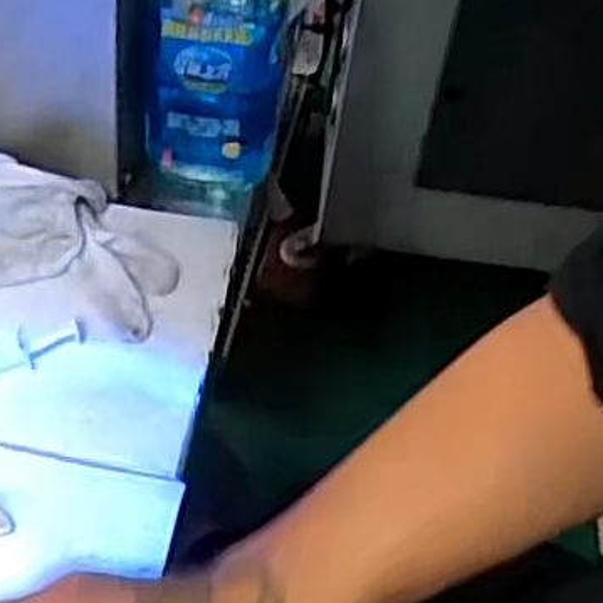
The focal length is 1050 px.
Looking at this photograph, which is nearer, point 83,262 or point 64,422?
point 64,422

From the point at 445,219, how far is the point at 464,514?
1.069 meters

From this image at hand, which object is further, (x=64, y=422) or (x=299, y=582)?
(x=64, y=422)

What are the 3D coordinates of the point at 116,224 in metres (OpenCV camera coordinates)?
(-0.121, -0.050, 0.682)

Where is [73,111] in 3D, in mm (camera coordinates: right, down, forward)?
(-147, -122, 659)

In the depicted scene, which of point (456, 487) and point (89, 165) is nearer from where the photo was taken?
point (456, 487)

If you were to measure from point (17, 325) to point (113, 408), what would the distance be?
7.8 cm

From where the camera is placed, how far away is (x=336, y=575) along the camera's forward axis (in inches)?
18.28

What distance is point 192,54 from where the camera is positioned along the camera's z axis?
643mm

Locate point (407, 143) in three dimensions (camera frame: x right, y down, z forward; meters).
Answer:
(0.143, -0.214, 1.429)

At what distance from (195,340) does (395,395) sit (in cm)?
92.9

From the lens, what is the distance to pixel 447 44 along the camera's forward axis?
4.295 ft

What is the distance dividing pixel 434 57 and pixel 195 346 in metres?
0.801

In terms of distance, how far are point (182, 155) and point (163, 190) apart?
32 mm

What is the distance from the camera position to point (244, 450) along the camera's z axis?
1.502 metres

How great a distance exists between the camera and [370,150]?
143.3cm

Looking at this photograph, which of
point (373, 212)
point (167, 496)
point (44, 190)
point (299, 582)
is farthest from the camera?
point (373, 212)

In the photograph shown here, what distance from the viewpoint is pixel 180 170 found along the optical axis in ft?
2.400

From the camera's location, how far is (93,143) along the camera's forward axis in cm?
68.1

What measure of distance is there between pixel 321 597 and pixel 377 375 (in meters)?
1.075

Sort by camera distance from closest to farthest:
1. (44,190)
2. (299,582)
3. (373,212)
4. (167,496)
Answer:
(299,582), (167,496), (44,190), (373,212)

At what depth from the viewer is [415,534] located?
46.7cm

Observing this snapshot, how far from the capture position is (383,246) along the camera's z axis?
1536 mm
